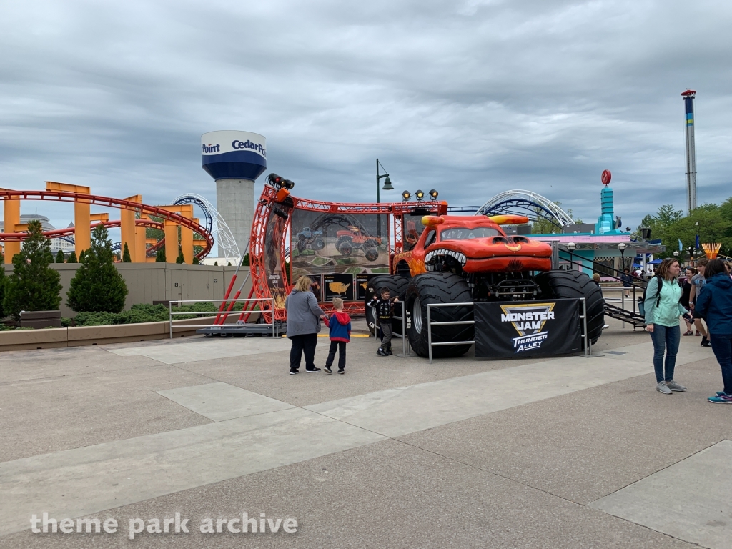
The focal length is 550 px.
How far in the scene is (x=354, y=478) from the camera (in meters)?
4.41

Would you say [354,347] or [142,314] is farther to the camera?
[142,314]

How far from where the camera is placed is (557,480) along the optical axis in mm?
4293

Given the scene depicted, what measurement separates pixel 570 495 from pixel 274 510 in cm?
214

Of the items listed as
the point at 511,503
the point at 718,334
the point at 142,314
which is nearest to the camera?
the point at 511,503

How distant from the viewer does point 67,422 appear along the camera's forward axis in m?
6.30

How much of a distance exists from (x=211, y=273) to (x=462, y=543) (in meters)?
25.8

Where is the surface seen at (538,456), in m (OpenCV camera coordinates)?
(1.52, 1.60, 4.84)

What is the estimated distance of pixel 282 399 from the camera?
718 centimetres

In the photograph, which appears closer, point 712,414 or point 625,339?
point 712,414

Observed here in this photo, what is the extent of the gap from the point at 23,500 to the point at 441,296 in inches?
280

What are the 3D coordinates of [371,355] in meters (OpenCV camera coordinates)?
(0.11, 1.61, 10.96)

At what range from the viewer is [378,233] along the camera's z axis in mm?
20016

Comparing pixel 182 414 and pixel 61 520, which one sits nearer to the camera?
pixel 61 520

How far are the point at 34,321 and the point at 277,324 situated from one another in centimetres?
615

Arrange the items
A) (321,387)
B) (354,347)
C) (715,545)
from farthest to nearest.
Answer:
1. (354,347)
2. (321,387)
3. (715,545)

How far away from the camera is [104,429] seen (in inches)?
234

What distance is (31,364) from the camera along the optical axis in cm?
1058

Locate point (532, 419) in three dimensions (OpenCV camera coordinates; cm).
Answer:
(181, 158, 597)

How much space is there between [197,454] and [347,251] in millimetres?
14668

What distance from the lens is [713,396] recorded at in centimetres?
688

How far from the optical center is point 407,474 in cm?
448

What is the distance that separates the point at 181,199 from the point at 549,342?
236ft
